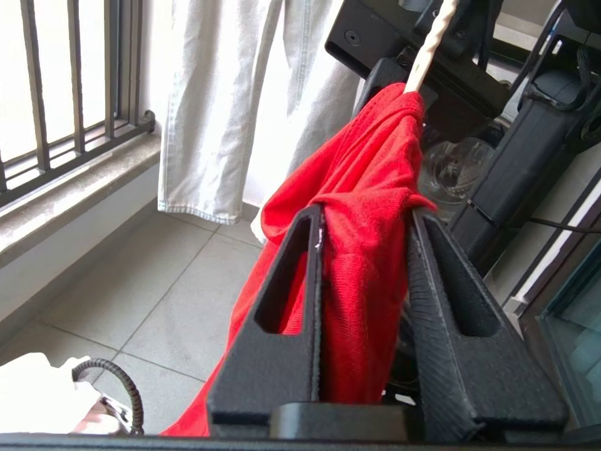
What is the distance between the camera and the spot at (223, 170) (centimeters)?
85.5 centimeters
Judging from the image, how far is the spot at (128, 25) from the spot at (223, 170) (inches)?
24.8 inches
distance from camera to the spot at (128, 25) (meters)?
1.173 meters
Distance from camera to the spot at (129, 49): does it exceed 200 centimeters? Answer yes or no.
no
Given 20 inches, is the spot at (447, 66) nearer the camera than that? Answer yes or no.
yes
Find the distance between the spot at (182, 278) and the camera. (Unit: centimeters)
126.7 centimeters
